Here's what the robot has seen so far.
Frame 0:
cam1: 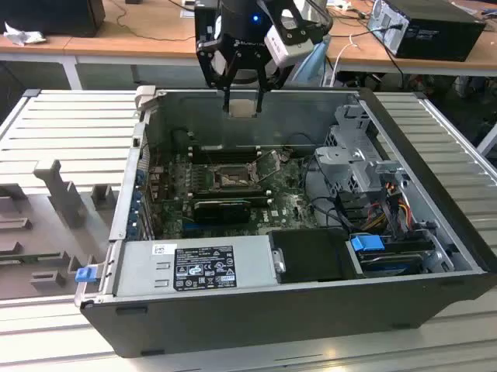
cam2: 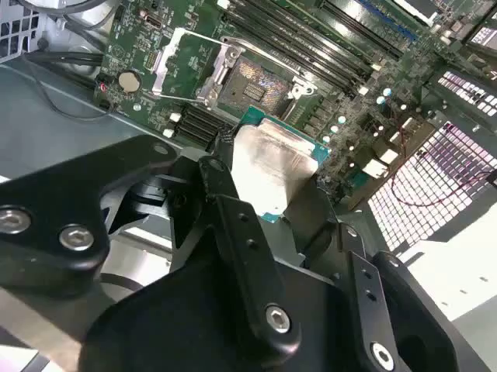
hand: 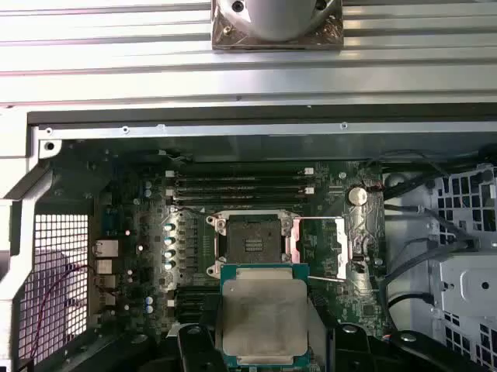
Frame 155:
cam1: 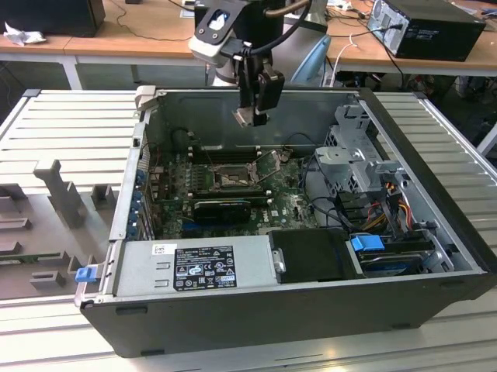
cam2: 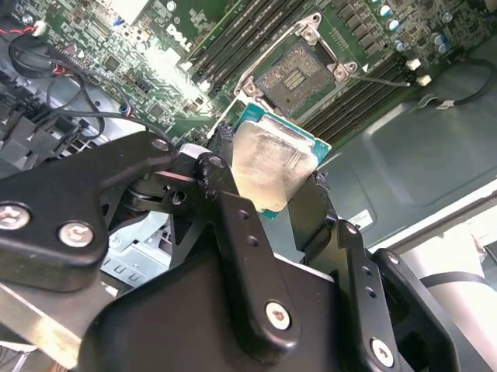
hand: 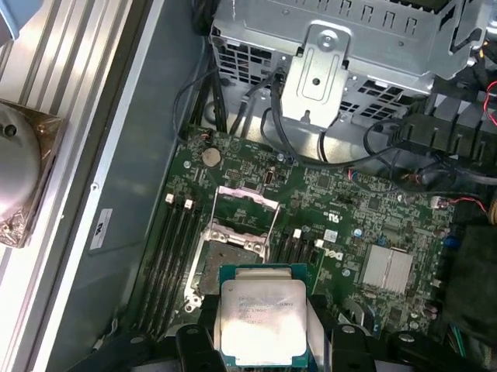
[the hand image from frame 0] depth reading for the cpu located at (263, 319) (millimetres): 154
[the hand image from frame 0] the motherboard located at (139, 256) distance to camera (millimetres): 336
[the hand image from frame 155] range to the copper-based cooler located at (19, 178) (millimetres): 328
